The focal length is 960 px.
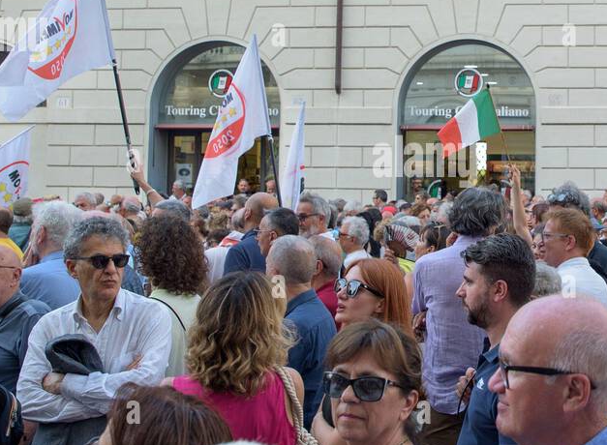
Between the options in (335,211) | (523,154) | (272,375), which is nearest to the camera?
(272,375)

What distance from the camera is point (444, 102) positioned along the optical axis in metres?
17.3

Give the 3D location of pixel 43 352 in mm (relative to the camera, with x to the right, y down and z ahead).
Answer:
(-1041, 526, 4067)

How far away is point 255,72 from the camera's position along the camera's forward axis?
10.5 metres

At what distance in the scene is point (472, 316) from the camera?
411 cm

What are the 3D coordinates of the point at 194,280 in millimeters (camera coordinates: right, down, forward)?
(-516, 276, 4725)

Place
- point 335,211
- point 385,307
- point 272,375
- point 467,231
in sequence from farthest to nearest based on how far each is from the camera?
point 335,211 > point 467,231 > point 385,307 > point 272,375

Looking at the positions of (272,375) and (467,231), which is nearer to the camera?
(272,375)

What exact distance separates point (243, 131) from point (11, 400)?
252 inches

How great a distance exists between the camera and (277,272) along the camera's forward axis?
190 inches

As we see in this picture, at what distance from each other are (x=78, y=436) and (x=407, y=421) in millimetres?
1546

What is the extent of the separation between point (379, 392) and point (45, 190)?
1663 cm

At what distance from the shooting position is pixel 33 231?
5952 mm

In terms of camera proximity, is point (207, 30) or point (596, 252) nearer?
point (596, 252)

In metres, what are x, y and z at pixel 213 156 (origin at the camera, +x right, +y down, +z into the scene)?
(-0.92, -0.69, 10.16)

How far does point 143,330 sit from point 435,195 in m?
12.7

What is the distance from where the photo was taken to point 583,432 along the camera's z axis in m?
2.32

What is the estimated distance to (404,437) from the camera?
2.94 metres

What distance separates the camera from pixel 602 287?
15.9 feet

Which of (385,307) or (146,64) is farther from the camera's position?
(146,64)

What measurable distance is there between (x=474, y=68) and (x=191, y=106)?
211 inches

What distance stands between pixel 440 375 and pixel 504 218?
48.9 inches

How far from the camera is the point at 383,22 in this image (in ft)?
57.0
